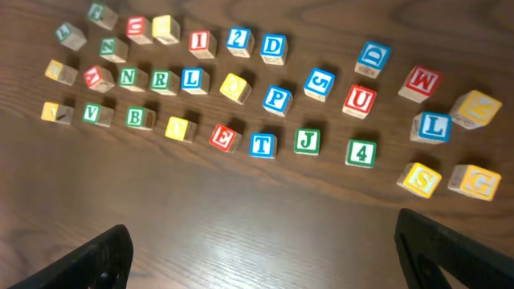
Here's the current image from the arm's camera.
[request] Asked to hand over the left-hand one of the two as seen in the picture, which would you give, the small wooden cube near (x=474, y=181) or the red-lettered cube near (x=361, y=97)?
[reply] the red-lettered cube
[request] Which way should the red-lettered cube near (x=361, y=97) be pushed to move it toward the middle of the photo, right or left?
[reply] left
